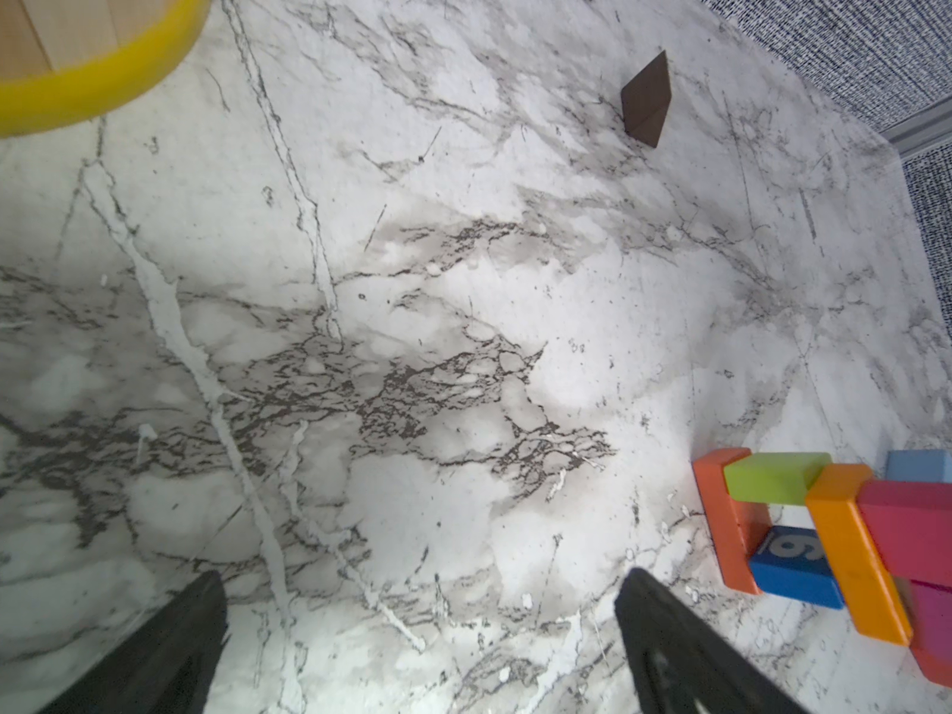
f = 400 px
| the blue number block at pixel [789, 566] range from camera | 17.5 cm |
| the blue number block at pixel [789, 566] left/right of gripper | right |
| the dark brown block at pixel [647, 95] offset left or right | right by 13.2 cm |
